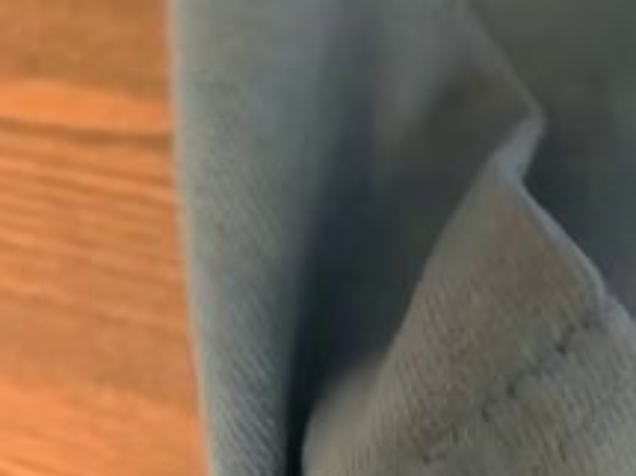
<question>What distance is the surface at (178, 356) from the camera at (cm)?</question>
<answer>28.5</answer>
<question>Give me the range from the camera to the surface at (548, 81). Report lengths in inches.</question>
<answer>6.9</answer>
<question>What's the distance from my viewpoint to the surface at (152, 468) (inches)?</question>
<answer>13.2</answer>
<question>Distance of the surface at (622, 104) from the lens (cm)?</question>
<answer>17.5</answer>
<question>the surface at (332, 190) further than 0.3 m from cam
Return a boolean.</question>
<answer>False</answer>
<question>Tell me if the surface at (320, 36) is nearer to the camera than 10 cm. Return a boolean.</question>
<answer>False</answer>
